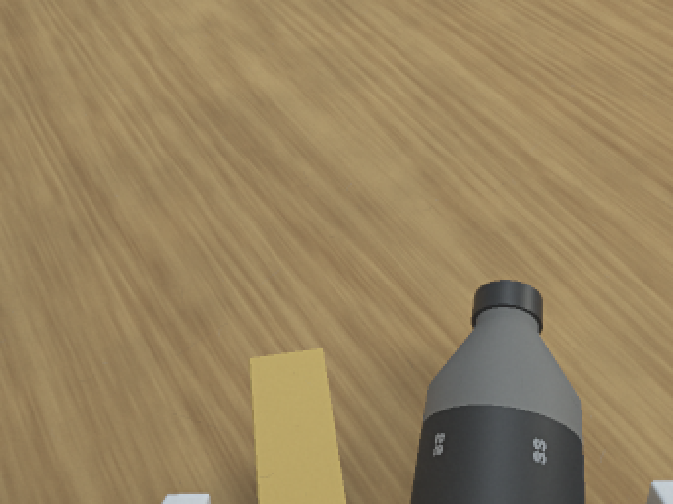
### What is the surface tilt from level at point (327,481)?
0°.

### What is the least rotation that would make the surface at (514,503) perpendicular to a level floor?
90°.

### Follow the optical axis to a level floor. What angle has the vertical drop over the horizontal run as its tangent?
50°.

